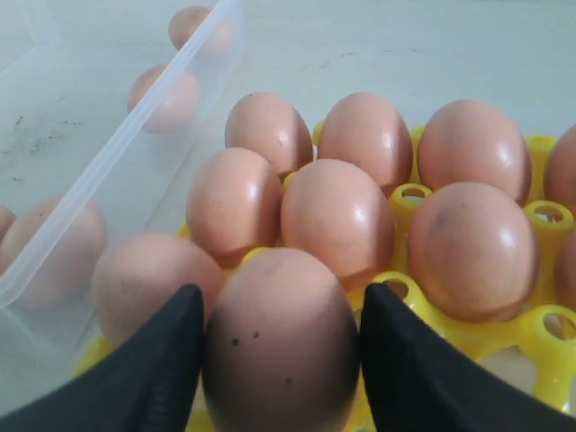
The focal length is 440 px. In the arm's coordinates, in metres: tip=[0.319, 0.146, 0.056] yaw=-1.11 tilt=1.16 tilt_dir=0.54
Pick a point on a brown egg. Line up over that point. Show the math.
Brown egg: pixel (283, 362)
Where the gripper would land: (284, 314)
Offset right in the picture: about 0.002 m
Offset up in the picture: about -0.019 m
Picture right, in the arm's axes = (cos(yaw), sin(yaw)) = (cos(-1.11), sin(-1.11)) = (0.445, -0.896)
Picture up, in the arm's axes = (-sin(yaw), cos(yaw)) = (0.896, 0.445)
Move = offset right * picture right + offset up * picture up = 0.002 * (0.445, -0.896) + (-0.019) * (0.896, 0.445) = (-0.016, -0.010) m
Goal = tip + move = (0.319, 0.146) + (-0.016, -0.010) = (0.303, 0.136) m
Distance to move = sqrt((-0.016)^2 + (-0.010)^2) = 0.019 m
Already lined up (within 0.02 m)? 0.019 < 0.02, so yes
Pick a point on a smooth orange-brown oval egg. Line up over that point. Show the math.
Smooth orange-brown oval egg: pixel (364, 134)
Where the gripper would land: (284, 314)
Offset right in the picture: about 0.032 m
Offset up in the picture: about 0.086 m
Picture right, in the arm's axes = (cos(yaw), sin(yaw)) = (cos(-1.11), sin(-1.11)) = (0.445, -0.896)
Picture up, in the arm's axes = (-sin(yaw), cos(yaw)) = (0.896, 0.445)
Move = offset right * picture right + offset up * picture up = 0.032 * (0.445, -0.896) + 0.086 * (0.896, 0.445) = (0.091, 0.010) m
Goal = tip + move = (0.319, 0.146) + (0.091, 0.010) = (0.410, 0.156) m
Distance to move = sqrt(0.091^2 + 0.010^2) = 0.092 m
Already lined up (within 0.02 m)? 0.092 >= 0.02, so no
